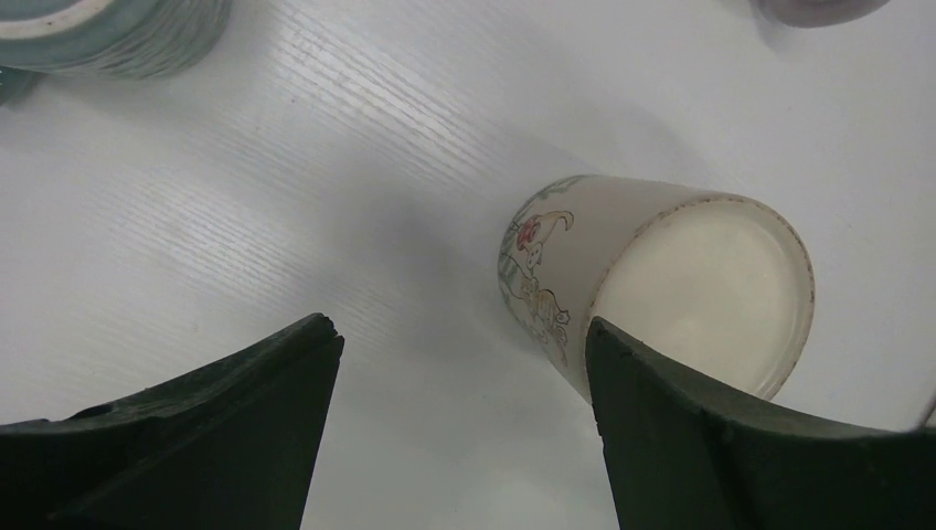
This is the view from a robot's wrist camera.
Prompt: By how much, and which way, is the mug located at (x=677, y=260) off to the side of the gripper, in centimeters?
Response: right 7.7

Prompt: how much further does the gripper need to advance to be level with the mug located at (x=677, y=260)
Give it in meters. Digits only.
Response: 0.031

